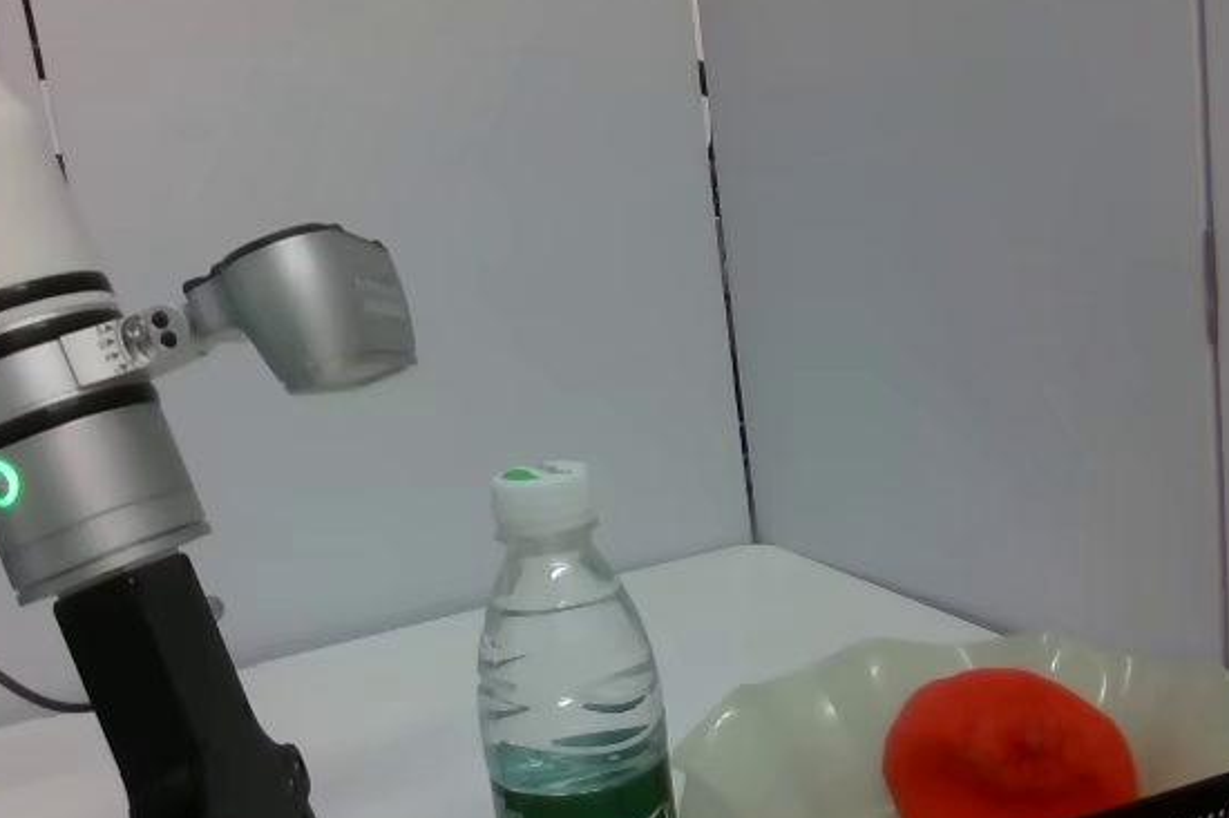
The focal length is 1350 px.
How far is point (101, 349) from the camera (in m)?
0.373
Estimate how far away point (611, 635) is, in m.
0.425
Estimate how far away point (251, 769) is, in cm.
39.8
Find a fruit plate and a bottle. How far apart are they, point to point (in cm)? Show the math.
Fruit plate: pixel (765, 785), depth ≈ 52.5 cm
Bottle: pixel (570, 698), depth ≈ 42.0 cm
Difference across the image ≈ 9.0 cm
Depth difference = 52.5 - 42.0 = 10.5 cm
Distance = √(difference across the image² + depth difference²) = √(9.0² + 10.5²) = 13.8 cm
